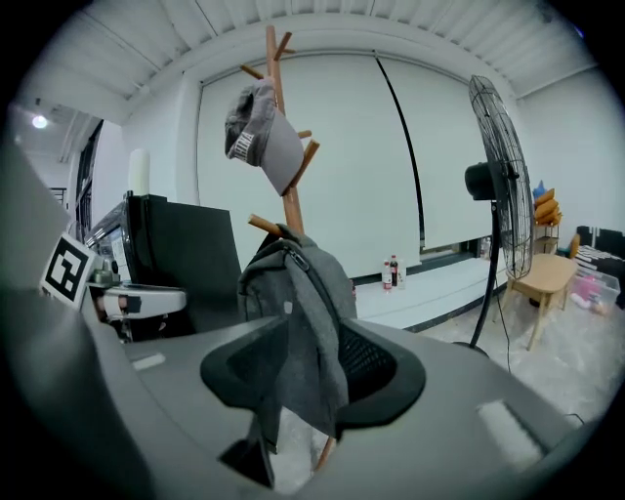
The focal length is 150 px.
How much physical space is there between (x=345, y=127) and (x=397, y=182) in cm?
55.9

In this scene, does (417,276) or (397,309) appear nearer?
(397,309)

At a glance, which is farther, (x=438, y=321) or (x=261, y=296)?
(x=438, y=321)

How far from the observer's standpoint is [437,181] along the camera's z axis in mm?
932

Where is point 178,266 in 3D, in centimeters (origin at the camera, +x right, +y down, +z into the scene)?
(-31.4, 4.3, 26.7)

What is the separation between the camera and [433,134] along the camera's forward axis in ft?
2.838

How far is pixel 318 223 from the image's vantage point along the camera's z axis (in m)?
1.001

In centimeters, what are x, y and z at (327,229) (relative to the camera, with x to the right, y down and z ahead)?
(8.9, -12.2, 100.6)

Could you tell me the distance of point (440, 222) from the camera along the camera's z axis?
0.985m

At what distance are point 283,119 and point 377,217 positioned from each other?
92.6 centimetres

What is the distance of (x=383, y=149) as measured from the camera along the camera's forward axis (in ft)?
2.991

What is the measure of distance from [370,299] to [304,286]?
93.6 centimetres

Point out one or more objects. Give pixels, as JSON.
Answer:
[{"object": "backpack", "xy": [293, 283]}]

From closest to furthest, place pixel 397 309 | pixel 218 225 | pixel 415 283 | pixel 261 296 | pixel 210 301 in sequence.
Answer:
pixel 261 296 → pixel 210 301 → pixel 218 225 → pixel 397 309 → pixel 415 283

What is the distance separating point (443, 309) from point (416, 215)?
0.778 metres

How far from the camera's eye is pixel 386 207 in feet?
3.208

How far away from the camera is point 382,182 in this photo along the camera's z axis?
3.119 feet

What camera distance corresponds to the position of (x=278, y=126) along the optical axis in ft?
0.680
